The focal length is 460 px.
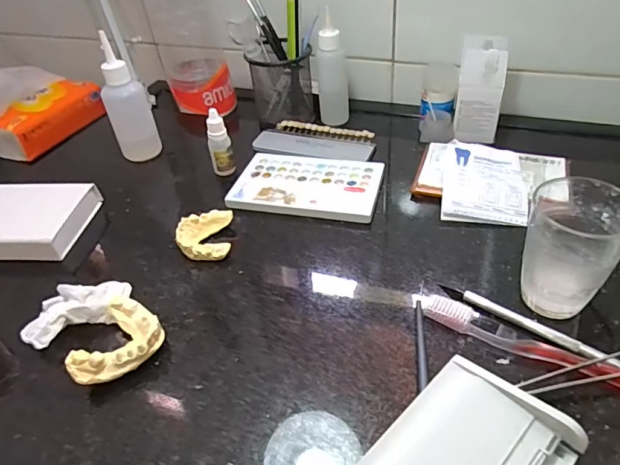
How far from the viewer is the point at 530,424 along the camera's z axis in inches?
7.33

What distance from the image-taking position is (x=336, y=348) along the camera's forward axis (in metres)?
0.35

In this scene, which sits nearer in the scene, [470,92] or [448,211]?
[448,211]

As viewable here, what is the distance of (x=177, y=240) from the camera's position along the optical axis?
434 millimetres

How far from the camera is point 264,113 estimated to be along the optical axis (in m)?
0.65

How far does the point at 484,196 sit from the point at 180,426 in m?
0.33

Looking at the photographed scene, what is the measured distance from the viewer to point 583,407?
295mm

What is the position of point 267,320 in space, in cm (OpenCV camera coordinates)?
(-3.4, 7.1, 37.2)

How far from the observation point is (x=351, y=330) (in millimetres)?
361

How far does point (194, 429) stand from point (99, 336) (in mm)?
125

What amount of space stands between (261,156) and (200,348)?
261 millimetres

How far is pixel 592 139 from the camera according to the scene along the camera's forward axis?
1.942ft

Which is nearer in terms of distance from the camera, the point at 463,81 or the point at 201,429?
the point at 201,429

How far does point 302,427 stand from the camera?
306 mm

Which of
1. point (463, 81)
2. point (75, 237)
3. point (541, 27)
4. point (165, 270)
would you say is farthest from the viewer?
point (541, 27)

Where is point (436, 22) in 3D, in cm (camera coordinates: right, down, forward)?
(20.3, -33.7, 73.3)

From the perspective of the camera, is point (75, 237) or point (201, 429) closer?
point (201, 429)

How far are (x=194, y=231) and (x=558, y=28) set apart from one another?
24.84 inches

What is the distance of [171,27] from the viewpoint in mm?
623

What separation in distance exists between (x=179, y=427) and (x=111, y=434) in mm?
45

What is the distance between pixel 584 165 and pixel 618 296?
311 millimetres

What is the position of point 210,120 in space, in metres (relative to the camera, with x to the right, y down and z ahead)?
(-0.106, -0.120, 0.498)

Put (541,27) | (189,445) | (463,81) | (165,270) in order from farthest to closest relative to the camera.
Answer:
1. (541,27)
2. (463,81)
3. (165,270)
4. (189,445)
